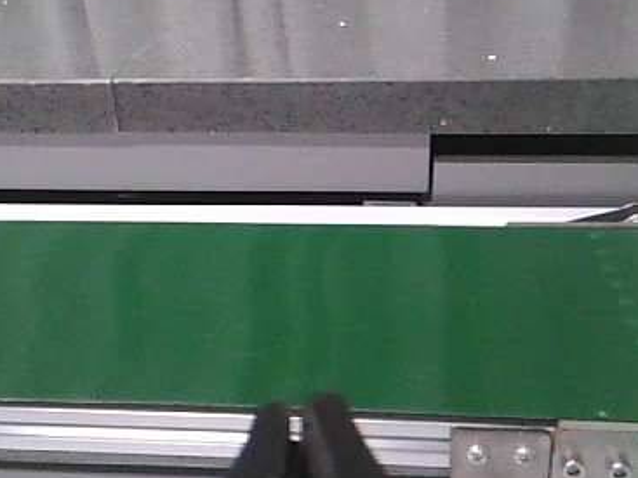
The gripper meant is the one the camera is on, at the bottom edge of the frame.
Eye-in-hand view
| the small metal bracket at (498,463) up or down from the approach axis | Down. |
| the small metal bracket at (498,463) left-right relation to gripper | Right. |
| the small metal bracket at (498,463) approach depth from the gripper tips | 14.7 centimetres. |
